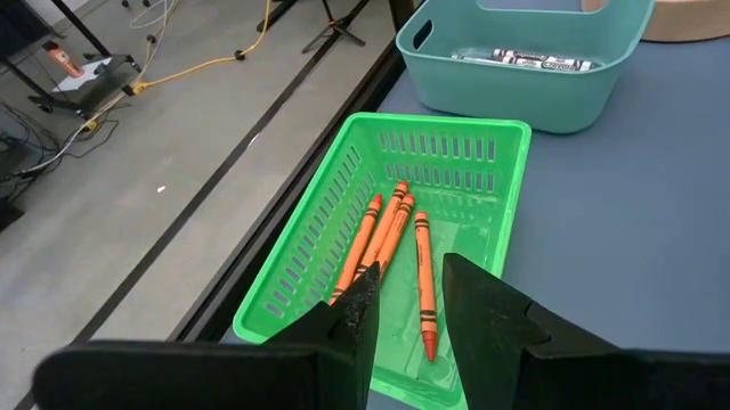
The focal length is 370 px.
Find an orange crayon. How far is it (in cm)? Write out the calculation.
Position in the image: (427, 295)
Opposite edges: (419, 212), (431, 361)
Size in pixels = √((431 - 419)² + (361 - 212)²) = 149 px
Actual size ≈ 9.1 cm
Depth = focal length × actual size / size in pixels = 370 × 9.1 / 149 = 22.6 cm
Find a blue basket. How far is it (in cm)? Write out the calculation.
Position in the image: (551, 98)
Opposite edges: (407, 66), (621, 66)
Size in pixels = 621 - 407 = 214 px
Actual size ≈ 13.3 cm
Depth = focal length × actual size / size in pixels = 370 × 13.3 / 214 = 23.0 cm
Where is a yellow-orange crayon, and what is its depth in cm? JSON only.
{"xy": [402, 187], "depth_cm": 25.7}
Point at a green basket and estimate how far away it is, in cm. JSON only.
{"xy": [457, 157], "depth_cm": 23.1}
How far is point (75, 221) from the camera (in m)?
1.76
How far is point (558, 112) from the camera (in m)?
0.24
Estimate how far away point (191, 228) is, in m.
1.51
